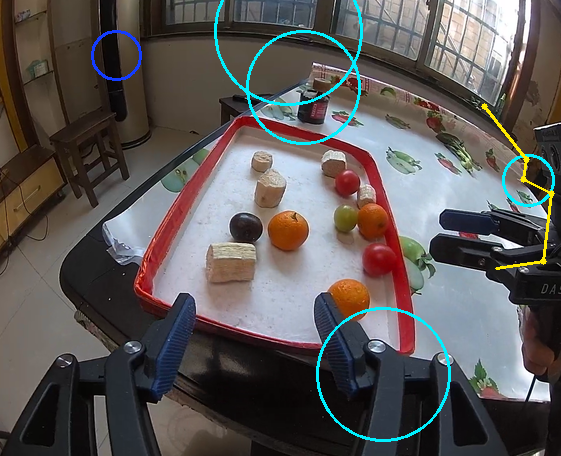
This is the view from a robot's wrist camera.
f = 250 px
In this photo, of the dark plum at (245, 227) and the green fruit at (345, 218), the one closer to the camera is the dark plum.
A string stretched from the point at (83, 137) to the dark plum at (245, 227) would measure 1352 mm.
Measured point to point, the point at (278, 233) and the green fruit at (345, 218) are 82 mm apart.
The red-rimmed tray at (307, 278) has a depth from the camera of 208 mm.
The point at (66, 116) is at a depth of 1160 mm.
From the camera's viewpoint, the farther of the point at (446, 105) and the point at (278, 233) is the point at (446, 105).
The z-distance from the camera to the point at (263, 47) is 1274 mm.
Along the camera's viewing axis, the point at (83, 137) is 958 mm out.
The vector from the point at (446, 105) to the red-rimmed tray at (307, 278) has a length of 1550 mm.
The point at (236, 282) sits 190 mm from the camera.
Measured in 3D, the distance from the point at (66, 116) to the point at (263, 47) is 1480 mm.
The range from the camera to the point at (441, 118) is 621 mm.
